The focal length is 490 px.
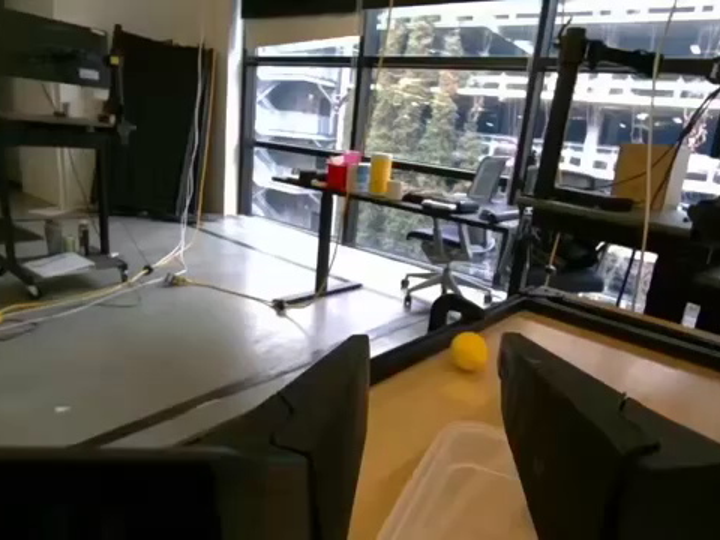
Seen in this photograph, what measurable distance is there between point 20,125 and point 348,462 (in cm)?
360.3

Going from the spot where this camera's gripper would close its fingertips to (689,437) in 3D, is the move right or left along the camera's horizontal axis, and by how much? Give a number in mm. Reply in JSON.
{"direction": "right", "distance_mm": 25}

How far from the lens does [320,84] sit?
441.9 cm

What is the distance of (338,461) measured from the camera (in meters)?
0.07

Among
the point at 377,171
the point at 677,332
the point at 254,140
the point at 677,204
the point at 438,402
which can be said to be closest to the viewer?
the point at 438,402

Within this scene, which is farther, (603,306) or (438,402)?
(603,306)

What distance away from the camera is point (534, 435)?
83 millimetres

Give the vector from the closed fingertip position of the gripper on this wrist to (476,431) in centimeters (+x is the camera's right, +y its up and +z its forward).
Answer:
(9.1, -13.0, 33.4)

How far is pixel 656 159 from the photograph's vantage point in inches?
42.40

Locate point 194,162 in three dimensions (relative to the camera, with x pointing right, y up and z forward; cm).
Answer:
(-155.0, 100.9, 467.7)

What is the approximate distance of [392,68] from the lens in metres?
3.96

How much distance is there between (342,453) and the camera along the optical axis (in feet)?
0.25

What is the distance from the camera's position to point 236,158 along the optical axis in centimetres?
498.7

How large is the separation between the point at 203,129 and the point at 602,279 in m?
3.80

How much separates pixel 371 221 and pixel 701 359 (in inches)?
139.96

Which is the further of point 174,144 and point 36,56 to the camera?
point 174,144

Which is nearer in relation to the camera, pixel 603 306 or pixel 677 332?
pixel 677 332

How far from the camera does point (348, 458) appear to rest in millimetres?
81

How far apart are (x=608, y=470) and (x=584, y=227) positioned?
1.09 metres

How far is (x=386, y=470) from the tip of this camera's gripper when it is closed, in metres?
0.30

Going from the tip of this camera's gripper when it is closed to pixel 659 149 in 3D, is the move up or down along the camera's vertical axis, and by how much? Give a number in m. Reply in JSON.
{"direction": "up", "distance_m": 0.300}

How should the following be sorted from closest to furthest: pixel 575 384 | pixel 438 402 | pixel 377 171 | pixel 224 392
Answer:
pixel 575 384, pixel 438 402, pixel 224 392, pixel 377 171

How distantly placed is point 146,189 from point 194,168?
478 mm

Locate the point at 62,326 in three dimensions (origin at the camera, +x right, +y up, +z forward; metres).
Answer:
(-1.492, -0.283, 2.524)

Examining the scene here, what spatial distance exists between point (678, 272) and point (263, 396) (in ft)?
5.21

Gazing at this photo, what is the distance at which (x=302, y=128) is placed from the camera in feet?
15.26

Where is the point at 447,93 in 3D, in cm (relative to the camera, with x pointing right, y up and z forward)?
(68.4, 136.7, 373.2)
